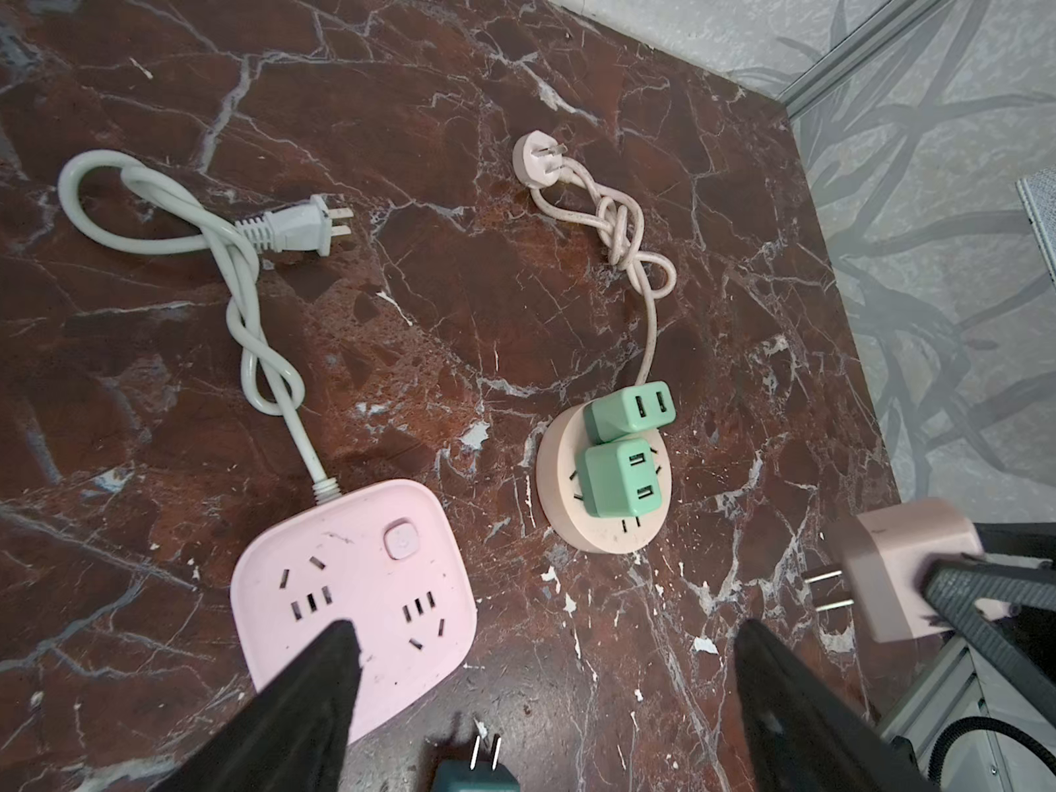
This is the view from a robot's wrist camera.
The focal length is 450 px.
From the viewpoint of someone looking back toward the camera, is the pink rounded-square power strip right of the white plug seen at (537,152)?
yes

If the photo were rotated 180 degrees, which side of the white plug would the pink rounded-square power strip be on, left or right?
right

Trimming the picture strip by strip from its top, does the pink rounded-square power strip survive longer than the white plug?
yes

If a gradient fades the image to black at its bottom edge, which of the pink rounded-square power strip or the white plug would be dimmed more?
the pink rounded-square power strip

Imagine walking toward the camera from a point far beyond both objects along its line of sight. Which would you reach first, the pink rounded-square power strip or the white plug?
the white plug

